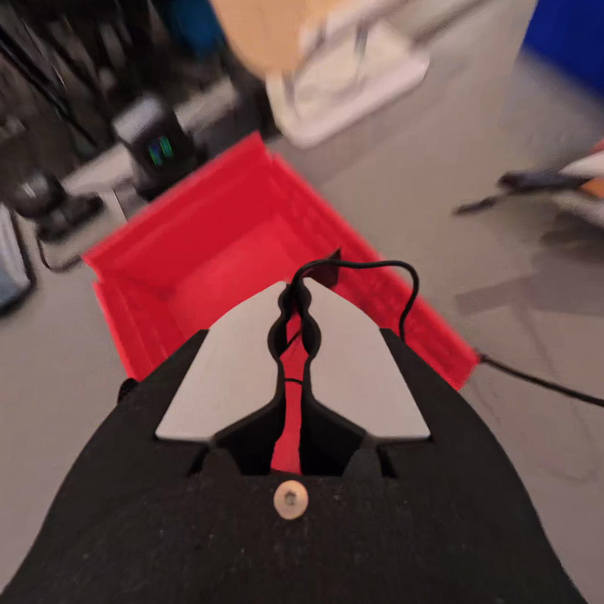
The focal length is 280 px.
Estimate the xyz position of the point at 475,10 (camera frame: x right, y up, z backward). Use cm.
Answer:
(26.3, 44.5, -44.2)

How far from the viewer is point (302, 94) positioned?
0.439 m

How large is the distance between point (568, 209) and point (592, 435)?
0.750 ft

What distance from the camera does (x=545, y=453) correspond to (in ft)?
0.796

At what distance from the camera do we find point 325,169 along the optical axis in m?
0.388

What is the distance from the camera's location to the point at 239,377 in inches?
3.00

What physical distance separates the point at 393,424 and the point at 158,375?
0.063 m

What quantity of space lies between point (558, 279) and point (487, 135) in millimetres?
202

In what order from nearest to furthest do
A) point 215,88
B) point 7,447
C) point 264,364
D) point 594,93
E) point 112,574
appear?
point 112,574
point 264,364
point 7,447
point 594,93
point 215,88

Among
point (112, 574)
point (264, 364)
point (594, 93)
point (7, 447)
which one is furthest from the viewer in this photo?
point (594, 93)

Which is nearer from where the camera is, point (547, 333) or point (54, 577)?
point (54, 577)

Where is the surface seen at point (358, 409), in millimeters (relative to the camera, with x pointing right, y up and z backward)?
(13, -26, -69)

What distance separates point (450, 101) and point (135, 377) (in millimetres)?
503

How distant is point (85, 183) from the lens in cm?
46.4

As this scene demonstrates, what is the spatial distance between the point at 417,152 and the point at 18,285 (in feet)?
1.910

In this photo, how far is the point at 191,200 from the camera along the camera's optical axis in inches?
11.42

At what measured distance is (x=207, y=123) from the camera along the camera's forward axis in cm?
46.0

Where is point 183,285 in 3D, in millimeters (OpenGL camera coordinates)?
(-156, 20, -359)

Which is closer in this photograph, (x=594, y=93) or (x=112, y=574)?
(x=112, y=574)

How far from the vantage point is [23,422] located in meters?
0.332

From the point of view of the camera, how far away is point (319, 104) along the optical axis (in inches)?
16.75

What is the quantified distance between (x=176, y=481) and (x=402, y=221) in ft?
1.141
